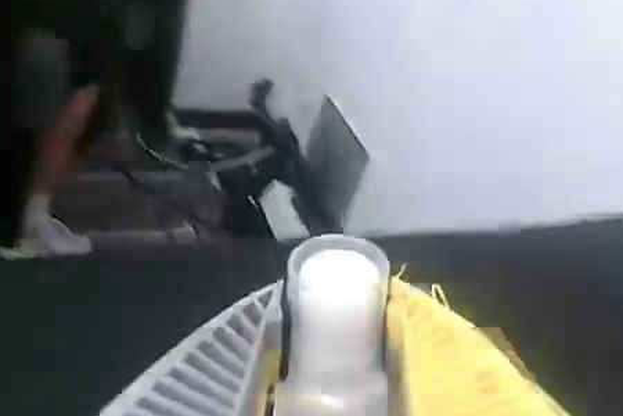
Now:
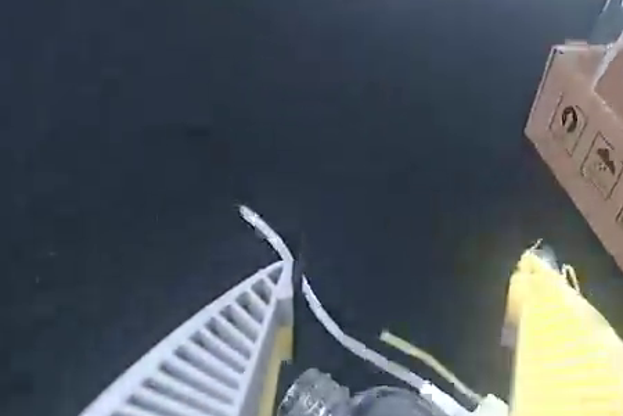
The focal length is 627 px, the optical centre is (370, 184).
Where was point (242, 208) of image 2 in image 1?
out of view
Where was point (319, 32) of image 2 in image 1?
[165, 312]
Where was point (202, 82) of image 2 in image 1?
[60, 380]
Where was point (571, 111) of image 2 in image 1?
out of view
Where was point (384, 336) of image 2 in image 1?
out of view
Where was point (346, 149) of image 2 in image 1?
out of view
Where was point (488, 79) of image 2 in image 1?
hidden
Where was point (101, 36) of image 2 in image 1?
out of view
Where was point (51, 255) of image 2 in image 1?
out of view
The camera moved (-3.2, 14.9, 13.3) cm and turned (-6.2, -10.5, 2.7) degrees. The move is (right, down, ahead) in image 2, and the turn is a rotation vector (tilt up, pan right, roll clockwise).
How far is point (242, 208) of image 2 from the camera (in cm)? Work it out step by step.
Match in image 1: out of view, so can't triangulate
Depth by eye ≈ 27.8 cm
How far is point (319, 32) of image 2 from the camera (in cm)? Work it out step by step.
Match in image 1: (165, 312)
Lens distortion: small
Without the rotation = (165, 312) rotated by (6.2, 10.5, -2.7) degrees = (293, 245)
Parallax in y = 245 - 32 = 213 px
Pixels from centre = 245 - 184 = 61 px
Depth = (focal length × move down - pixels from centre × move ahead) / parallax = (627 × 14.9 - 61 × 13.3) / 213 = (9342.3 - 811.3) / 213 = 8531 / 213 = 40.1 cm
